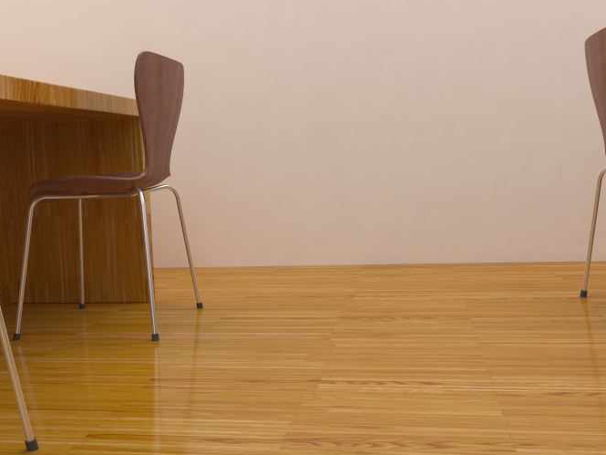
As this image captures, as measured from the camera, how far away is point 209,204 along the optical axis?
314cm

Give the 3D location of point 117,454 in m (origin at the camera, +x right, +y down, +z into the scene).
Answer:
(-0.27, 0.33, 1.17)

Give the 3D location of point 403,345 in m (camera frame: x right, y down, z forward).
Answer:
(0.22, 0.26, 1.79)

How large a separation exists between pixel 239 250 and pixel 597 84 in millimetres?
1530

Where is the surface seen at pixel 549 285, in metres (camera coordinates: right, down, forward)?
(0.74, 0.17, 2.49)

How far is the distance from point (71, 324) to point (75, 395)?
686 millimetres

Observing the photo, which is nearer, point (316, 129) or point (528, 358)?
point (528, 358)

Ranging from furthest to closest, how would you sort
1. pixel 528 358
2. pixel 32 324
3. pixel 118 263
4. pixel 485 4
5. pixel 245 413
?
pixel 485 4 > pixel 118 263 > pixel 32 324 > pixel 528 358 > pixel 245 413

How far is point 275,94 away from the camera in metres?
3.07

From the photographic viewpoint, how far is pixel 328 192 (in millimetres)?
3076

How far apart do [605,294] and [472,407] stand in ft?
3.71

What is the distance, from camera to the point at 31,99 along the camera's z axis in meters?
1.67

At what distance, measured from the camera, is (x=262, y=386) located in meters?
1.50

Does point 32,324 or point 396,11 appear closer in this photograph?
point 32,324

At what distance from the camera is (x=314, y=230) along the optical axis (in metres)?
3.10

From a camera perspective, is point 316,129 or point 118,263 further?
point 316,129

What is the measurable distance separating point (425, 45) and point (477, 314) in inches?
49.2

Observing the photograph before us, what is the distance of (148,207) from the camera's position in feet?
7.90

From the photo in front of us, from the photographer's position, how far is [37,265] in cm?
245

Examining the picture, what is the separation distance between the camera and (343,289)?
2539mm

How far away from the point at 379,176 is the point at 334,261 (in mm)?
363

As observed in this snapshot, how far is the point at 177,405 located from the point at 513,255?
1.90 m

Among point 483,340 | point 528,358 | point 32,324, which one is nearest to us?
point 528,358
